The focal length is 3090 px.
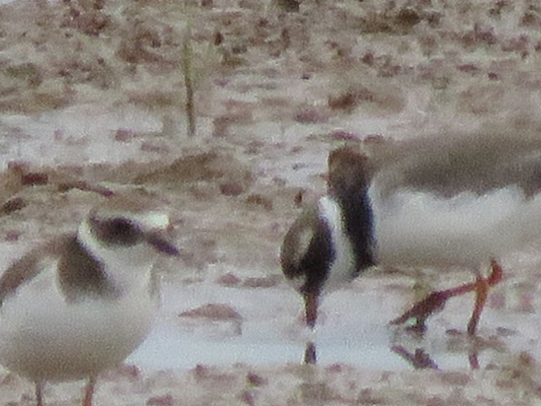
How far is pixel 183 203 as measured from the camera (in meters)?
10.3

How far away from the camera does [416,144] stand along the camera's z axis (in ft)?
32.2

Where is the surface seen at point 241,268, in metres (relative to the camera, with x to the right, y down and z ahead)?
(-0.09, 0.21, 9.78)

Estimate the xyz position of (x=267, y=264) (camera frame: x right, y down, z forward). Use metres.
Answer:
(-0.01, 0.20, 9.87)

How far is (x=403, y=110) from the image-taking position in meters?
11.7

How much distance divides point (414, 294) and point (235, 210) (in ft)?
2.33

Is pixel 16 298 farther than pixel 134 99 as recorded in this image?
No

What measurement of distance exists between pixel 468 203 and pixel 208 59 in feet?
8.36

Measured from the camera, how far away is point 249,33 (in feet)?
41.2

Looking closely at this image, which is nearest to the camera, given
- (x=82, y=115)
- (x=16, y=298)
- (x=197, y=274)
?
(x=16, y=298)

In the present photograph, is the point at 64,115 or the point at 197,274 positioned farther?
the point at 64,115

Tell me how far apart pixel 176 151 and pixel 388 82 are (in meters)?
1.31

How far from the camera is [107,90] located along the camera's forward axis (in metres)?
11.7

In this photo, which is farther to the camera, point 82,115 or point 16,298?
point 82,115

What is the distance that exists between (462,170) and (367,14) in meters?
3.30

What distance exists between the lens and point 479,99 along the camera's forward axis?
11862mm

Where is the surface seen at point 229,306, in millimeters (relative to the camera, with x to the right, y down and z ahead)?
(-123, 314, 9348)

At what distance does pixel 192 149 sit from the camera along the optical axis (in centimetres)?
1098

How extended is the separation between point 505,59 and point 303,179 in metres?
1.90

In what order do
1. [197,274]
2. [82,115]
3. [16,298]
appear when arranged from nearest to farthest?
1. [16,298]
2. [197,274]
3. [82,115]

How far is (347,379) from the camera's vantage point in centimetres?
863

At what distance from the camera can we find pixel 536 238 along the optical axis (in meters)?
9.89

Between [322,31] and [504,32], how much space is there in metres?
0.77
